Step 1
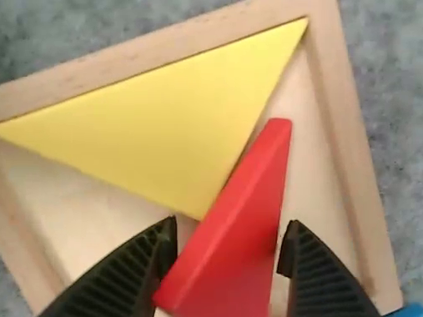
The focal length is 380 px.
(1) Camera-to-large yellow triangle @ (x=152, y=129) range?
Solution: From the viewpoint of this photo, the large yellow triangle @ (x=152, y=129) is 11.3 cm away.
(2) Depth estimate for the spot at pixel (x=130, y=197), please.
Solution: The range from the camera to the spot at pixel (x=130, y=197) is 12.4 cm.
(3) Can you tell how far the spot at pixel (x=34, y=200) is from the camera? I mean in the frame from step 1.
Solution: The distance from the camera to the spot at pixel (x=34, y=200) is 11.7 cm.
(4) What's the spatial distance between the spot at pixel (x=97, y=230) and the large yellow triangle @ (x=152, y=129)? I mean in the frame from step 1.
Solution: The spot at pixel (x=97, y=230) and the large yellow triangle @ (x=152, y=129) are 4.0 cm apart.
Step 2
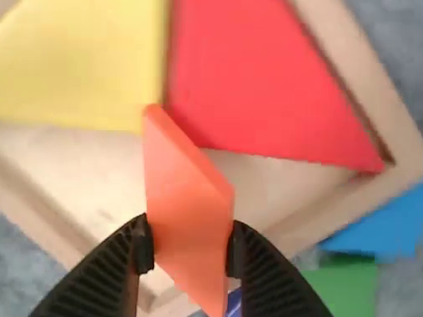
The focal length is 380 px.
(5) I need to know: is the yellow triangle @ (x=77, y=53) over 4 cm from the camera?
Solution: Yes.
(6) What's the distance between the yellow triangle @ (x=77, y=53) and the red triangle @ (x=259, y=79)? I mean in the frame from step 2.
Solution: The red triangle @ (x=259, y=79) lies at a distance from the yellow triangle @ (x=77, y=53) of about 5.2 cm.
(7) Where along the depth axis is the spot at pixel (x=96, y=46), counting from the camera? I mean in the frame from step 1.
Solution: The spot at pixel (x=96, y=46) has a depth from the camera of 11.4 cm.
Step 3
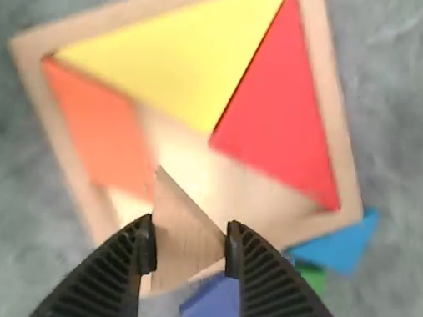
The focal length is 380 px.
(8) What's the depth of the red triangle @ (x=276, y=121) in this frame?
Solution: In this image, the depth of the red triangle @ (x=276, y=121) is roughly 16.3 cm.
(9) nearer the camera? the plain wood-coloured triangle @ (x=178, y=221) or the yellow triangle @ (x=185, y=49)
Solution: For the plain wood-coloured triangle @ (x=178, y=221) versus the yellow triangle @ (x=185, y=49), closer to the camera is the plain wood-coloured triangle.
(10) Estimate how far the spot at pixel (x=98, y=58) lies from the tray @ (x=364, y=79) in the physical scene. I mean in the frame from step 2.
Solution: distance from the tray @ (x=364, y=79) to the spot at pixel (x=98, y=58) is roughly 7.4 cm
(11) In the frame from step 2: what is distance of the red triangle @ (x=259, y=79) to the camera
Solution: Measured from the camera, the red triangle @ (x=259, y=79) is 10.8 cm away.
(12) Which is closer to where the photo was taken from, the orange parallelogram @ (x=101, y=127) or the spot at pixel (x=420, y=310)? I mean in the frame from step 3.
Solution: Measured from the camera, the closer of the orange parallelogram @ (x=101, y=127) and the spot at pixel (x=420, y=310) is the orange parallelogram @ (x=101, y=127).
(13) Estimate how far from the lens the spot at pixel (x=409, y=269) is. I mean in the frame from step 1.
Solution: Relative to the camera, the spot at pixel (x=409, y=269) sits at a depth of 15.0 cm.
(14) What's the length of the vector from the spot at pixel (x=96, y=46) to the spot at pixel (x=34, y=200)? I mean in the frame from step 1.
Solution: Between the spot at pixel (x=96, y=46) and the spot at pixel (x=34, y=200), the distance is 5.2 cm.
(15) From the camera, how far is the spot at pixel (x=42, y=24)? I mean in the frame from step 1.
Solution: The distance between the lens and the spot at pixel (x=42, y=24) is 11.1 cm.
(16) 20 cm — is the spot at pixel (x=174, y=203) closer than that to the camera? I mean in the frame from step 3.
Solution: Yes.
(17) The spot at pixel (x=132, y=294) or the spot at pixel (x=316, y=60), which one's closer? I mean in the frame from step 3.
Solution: From the camera's viewpoint, the closer of the spot at pixel (x=316, y=60) and the spot at pixel (x=132, y=294) is the spot at pixel (x=132, y=294).
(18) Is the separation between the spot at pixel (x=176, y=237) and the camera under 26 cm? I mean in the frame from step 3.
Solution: Yes.
